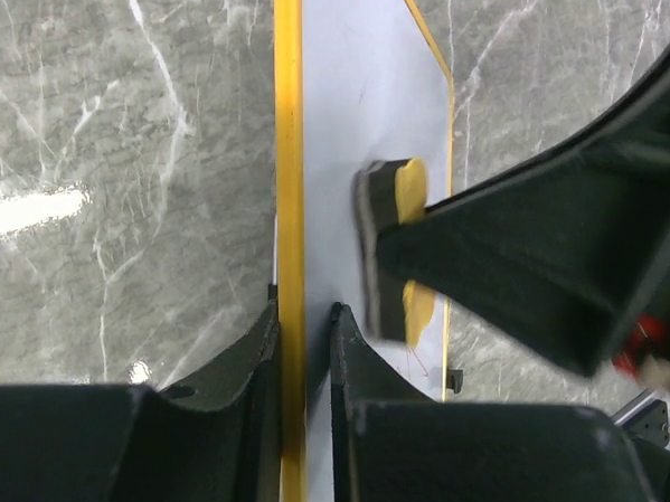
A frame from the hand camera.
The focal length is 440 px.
distance camera the large flat white whiteboard at pixel x=359, y=102 -> ~16.4 centimeters.
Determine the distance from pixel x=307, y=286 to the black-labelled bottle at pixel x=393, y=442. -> Not found.
